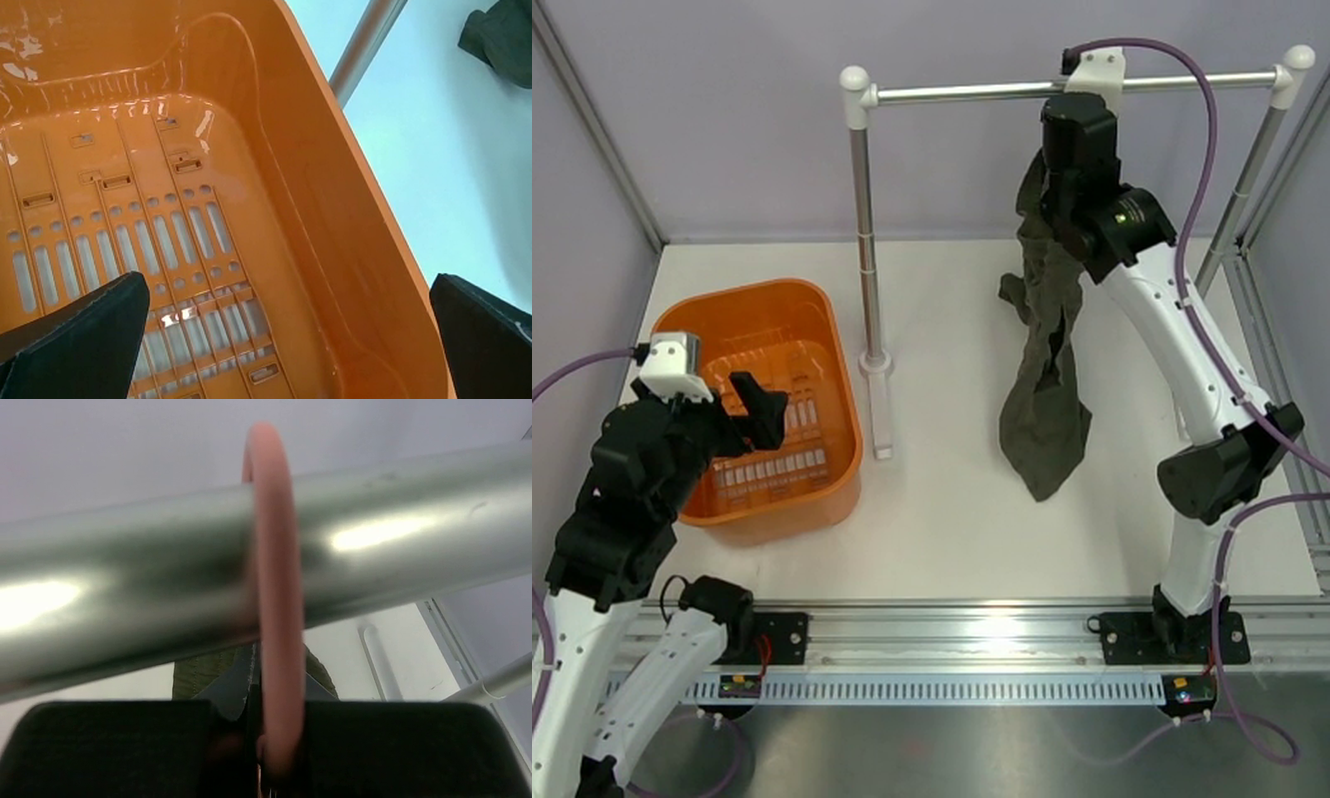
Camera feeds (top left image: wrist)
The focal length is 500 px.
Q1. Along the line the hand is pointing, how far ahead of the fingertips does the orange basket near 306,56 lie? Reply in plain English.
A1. The fingertips would draw level with the orange basket near 306,56 after a forward move of 22.8 cm.

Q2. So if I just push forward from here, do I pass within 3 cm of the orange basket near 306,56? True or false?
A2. False

